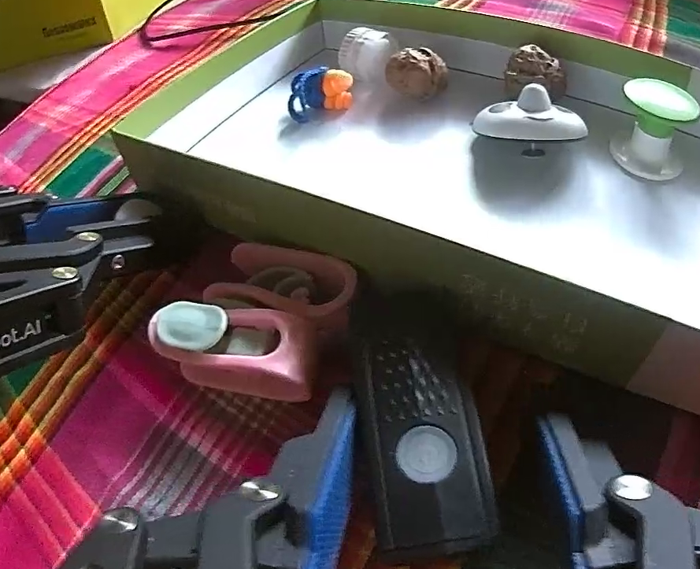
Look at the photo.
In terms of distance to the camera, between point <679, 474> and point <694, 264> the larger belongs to point <694, 264>.
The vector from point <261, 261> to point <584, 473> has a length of 0.111 m.
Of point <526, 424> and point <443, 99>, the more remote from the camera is point <443, 99>.
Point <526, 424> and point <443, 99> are 0.156 m apart.
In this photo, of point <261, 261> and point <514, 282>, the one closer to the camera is point <514, 282>.
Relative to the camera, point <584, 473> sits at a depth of 0.078 m.
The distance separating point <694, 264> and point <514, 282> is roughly 0.083 m.
